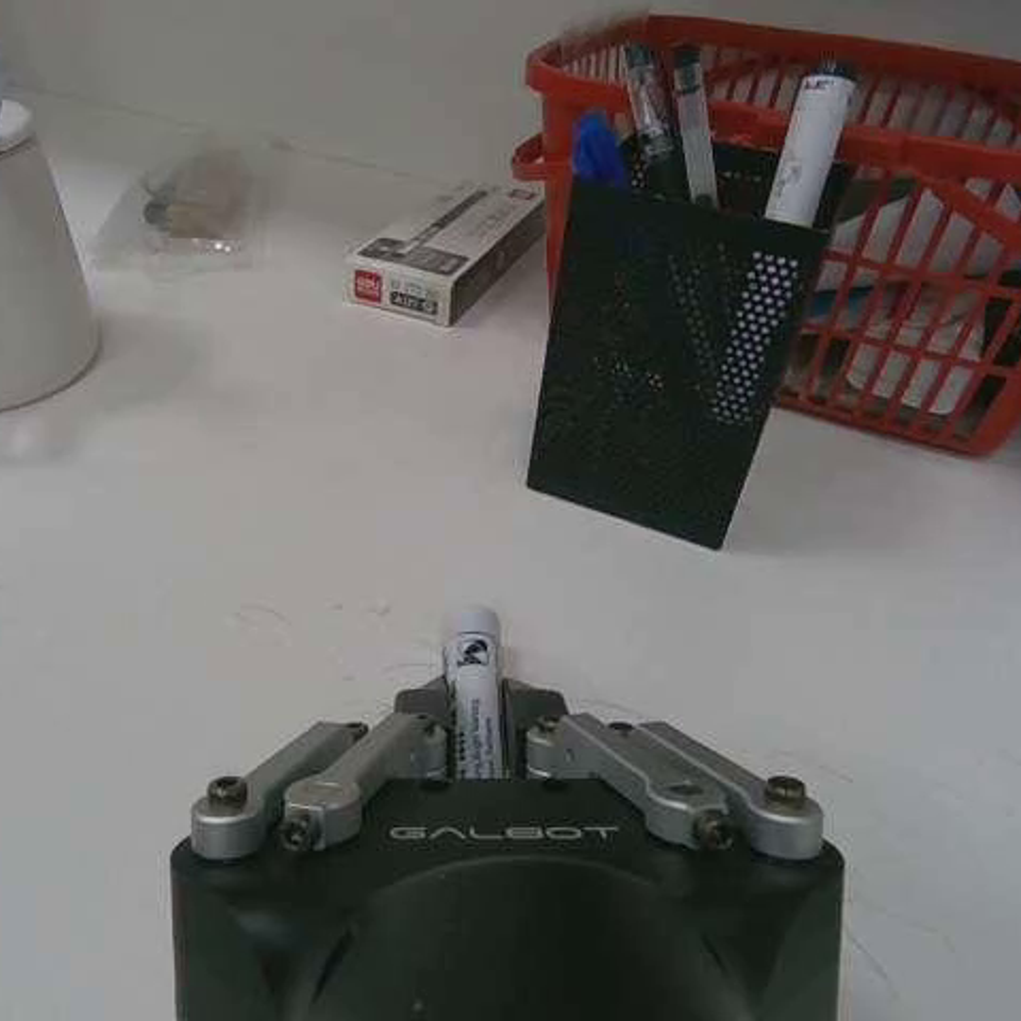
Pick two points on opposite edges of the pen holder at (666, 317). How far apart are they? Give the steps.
True size: about 12.9 cm
Edges: (604, 511), (722, 147)
Size in pixels = sqrt((722 - 604)^2 + (511 - 147)^2) = 383 px
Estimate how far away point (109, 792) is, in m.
0.203
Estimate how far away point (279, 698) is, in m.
0.226
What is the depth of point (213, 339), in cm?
37.5
